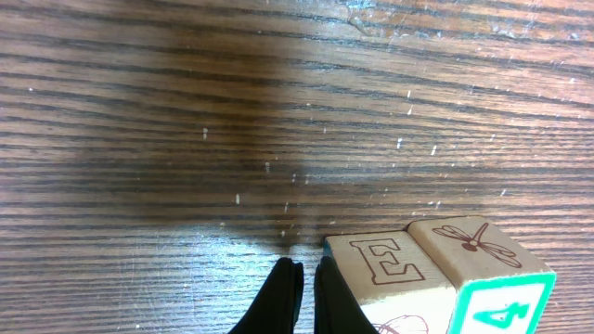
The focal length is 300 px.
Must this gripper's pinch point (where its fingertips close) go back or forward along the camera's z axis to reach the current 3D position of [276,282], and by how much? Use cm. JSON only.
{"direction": "back", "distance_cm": 2.1}

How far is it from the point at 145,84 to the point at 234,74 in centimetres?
2.3

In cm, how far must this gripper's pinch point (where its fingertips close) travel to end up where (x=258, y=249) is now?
1.6

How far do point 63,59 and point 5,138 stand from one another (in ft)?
0.09

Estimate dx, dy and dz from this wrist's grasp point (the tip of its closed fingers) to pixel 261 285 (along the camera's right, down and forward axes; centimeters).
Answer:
(-1.3, 0.8, 1.3)

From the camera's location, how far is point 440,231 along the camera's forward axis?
101mm

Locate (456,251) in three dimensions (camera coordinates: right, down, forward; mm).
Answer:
(48, 26, 91)

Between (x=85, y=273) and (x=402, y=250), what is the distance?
102 mm

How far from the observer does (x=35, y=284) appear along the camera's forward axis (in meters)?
0.09

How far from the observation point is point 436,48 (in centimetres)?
8.6

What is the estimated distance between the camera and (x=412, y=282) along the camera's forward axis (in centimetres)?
8.4

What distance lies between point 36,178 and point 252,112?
0.205ft

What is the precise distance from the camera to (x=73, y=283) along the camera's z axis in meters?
0.10

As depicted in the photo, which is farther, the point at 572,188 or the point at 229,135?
the point at 572,188

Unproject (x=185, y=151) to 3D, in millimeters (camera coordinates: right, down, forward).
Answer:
(-33, -5, 86)

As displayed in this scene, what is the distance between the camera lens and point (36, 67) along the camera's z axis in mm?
73

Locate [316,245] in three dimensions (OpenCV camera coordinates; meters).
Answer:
(0.006, 0.027, 0.105)

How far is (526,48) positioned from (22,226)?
158mm

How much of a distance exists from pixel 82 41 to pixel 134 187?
0.131 feet

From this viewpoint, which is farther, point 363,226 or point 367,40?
point 363,226

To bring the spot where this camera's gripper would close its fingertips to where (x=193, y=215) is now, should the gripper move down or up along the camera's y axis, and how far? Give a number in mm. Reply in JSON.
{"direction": "up", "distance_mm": 19}

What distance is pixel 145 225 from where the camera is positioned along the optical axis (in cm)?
9.3

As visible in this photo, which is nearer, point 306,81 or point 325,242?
point 306,81

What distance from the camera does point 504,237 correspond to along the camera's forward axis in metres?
0.10

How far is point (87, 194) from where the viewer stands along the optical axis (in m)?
0.09
